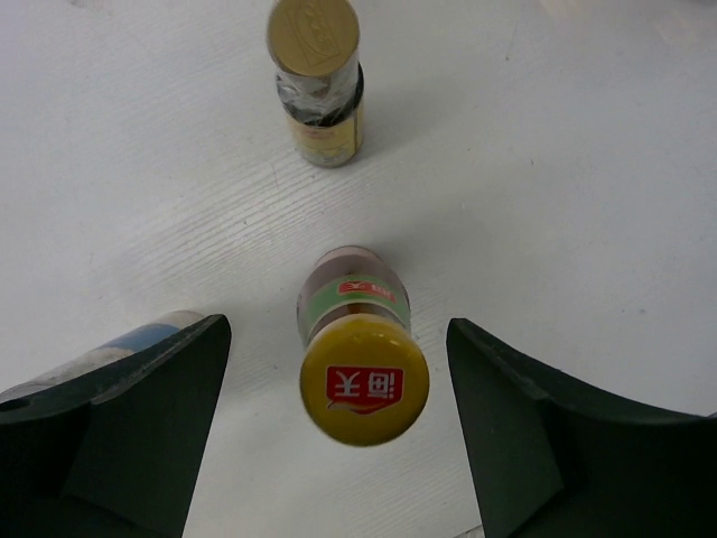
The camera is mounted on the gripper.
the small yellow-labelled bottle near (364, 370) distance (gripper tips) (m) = 0.04
